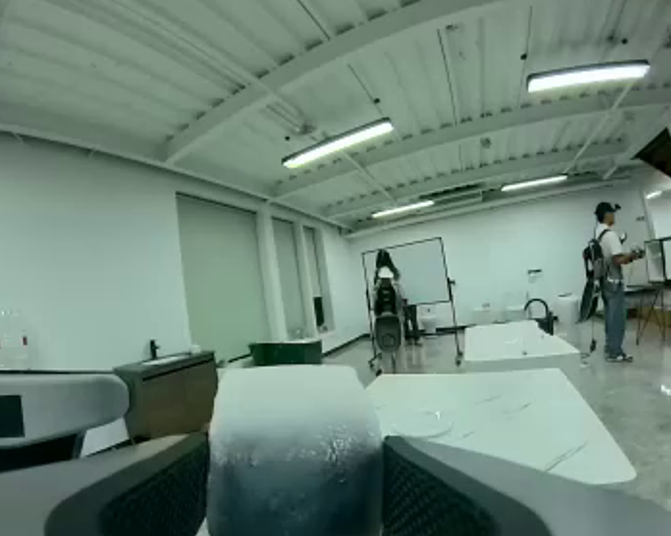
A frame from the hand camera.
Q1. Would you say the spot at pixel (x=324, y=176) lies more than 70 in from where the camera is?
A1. yes

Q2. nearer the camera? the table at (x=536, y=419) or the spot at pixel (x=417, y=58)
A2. table at (x=536, y=419)

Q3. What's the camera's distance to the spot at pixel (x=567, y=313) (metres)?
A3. 4.40

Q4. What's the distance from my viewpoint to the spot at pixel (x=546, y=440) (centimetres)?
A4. 50

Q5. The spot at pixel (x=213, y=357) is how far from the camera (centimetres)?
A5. 241

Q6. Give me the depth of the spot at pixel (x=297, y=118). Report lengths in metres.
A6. 2.48

